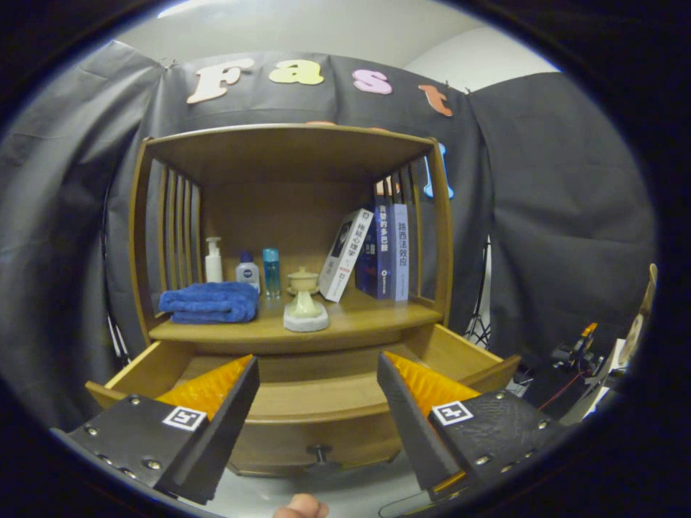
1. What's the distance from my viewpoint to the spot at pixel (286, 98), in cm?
64.8
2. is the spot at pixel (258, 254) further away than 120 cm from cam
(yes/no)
No
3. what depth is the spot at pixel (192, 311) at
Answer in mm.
338
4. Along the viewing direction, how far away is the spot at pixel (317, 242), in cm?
70.0
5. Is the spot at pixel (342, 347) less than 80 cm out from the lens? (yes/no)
Yes
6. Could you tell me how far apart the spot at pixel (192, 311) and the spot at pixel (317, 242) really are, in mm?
435
